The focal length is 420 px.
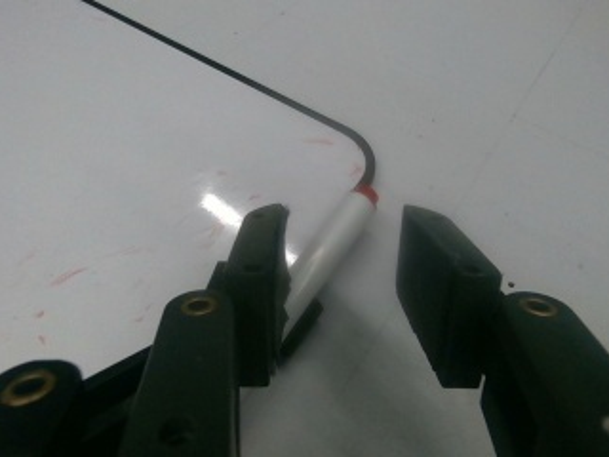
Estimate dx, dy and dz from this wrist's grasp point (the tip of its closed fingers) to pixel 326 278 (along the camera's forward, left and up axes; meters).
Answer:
(0.018, 0.003, -0.009)

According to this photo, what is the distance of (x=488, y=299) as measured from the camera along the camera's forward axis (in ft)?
0.230

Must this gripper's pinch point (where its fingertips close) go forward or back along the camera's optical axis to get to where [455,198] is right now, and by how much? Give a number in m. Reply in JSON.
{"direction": "forward", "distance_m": 0.040}

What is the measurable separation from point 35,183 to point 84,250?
3.5 centimetres

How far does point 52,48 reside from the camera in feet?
0.603

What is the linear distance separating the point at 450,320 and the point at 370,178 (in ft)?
0.296

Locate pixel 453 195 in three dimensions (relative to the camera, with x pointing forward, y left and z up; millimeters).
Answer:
(153, -55, 12)

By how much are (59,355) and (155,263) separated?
0.117 feet

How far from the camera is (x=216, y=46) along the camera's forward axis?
19.2 centimetres

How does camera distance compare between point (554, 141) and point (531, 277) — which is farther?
point (554, 141)

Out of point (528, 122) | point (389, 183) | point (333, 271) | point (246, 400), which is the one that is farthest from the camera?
point (528, 122)

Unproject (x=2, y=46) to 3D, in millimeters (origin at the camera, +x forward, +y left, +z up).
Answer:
(183, 133, 80)

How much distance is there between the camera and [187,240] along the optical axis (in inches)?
5.36

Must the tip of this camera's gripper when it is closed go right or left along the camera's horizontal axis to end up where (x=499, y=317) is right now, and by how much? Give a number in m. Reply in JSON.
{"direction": "right", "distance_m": 0.022}

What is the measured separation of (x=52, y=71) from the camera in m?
0.176

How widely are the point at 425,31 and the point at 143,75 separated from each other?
13.8cm

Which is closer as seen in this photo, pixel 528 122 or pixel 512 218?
pixel 512 218

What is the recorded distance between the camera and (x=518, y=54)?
201 mm

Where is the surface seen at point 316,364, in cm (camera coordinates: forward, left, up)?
(11.8, -0.4, -3.9)

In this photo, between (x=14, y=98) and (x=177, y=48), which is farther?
(x=177, y=48)

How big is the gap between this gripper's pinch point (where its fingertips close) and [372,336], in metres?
0.030

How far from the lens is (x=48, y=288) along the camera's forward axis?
0.409 ft

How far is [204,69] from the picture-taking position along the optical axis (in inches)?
7.15

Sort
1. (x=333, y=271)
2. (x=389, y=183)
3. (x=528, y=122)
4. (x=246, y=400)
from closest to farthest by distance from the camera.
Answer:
(x=246, y=400)
(x=333, y=271)
(x=389, y=183)
(x=528, y=122)

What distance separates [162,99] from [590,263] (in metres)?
0.172

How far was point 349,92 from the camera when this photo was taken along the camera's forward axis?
0.180 m

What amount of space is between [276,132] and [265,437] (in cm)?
10.8
